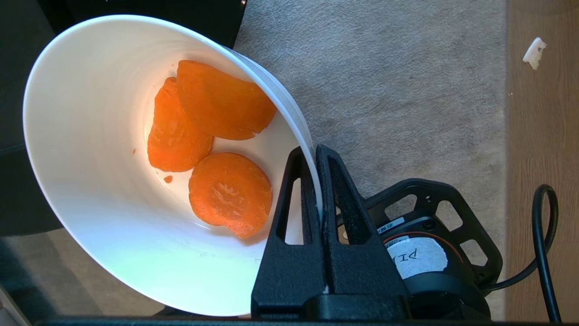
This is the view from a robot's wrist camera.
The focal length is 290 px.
The estimated depth of the carpet at (x=384, y=68) from the camera is 71 cm.
Looking through the camera, the surface at (x=358, y=169) is about 82 cm away.
The surface at (x=456, y=63) has a depth from the camera of 69 cm.
Seen from the camera, the surface at (x=77, y=272) lies at a depth of 107 cm.
The actual distance between the carpet at (x=384, y=68) and the surface at (x=456, y=63) is close to 17 cm.
The surface at (x=301, y=73) is at a depth of 73 cm.
Weighing the surface at (x=47, y=297) against the surface at (x=519, y=132) for camera distance, the nearer is the surface at (x=519, y=132).
